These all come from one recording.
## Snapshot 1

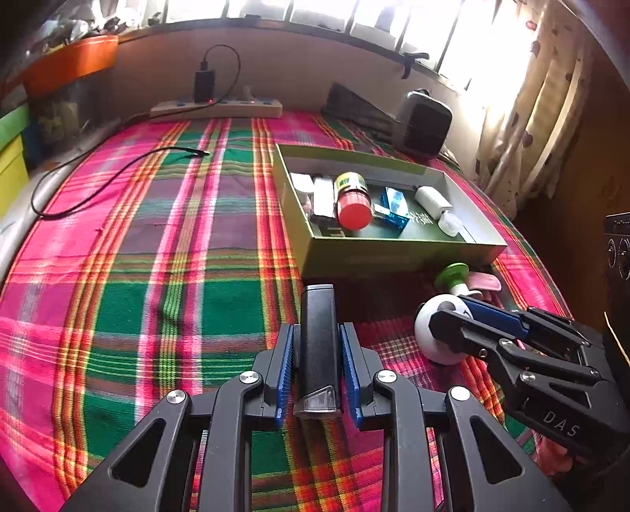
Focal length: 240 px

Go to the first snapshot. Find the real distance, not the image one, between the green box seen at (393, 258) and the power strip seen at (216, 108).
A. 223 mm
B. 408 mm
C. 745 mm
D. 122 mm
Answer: B
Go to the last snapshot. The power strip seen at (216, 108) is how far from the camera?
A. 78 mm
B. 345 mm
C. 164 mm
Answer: B
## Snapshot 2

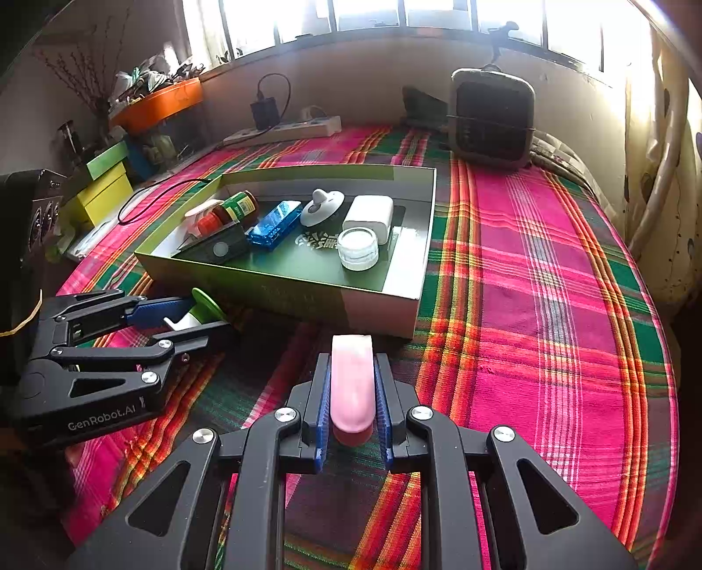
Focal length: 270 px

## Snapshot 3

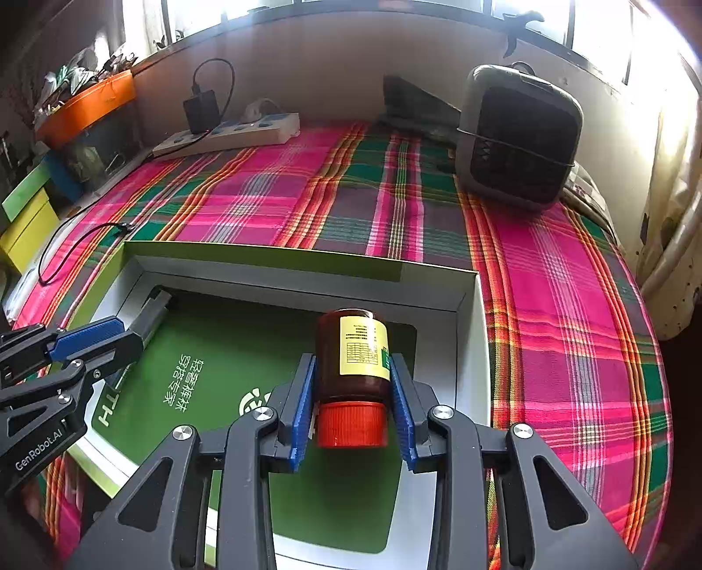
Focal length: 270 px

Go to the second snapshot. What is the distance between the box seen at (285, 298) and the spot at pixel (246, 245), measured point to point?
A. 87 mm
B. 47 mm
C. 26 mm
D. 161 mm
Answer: A
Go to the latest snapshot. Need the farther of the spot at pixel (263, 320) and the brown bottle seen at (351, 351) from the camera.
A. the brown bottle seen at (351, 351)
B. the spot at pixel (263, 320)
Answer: B
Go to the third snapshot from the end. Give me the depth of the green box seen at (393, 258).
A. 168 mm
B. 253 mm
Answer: A
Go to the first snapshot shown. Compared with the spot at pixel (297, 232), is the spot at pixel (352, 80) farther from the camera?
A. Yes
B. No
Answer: A
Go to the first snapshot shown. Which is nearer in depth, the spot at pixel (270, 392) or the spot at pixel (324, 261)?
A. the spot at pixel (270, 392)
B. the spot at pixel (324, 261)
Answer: A
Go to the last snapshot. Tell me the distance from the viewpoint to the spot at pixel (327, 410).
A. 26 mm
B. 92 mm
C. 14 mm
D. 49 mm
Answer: B
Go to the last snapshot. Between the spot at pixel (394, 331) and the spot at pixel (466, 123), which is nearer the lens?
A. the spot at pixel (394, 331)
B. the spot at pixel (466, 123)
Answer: A
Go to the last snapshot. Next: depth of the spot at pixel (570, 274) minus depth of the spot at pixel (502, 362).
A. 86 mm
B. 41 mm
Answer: B
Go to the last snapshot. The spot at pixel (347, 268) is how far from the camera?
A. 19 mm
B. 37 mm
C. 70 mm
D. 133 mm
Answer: D
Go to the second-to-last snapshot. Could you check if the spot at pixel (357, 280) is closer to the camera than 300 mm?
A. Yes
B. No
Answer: A
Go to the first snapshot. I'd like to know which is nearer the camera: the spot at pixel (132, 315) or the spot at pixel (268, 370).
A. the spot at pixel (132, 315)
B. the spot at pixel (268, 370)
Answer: B
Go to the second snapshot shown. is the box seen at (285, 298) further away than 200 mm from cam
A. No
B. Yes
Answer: A
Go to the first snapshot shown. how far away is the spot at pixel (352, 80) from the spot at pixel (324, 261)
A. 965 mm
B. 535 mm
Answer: B
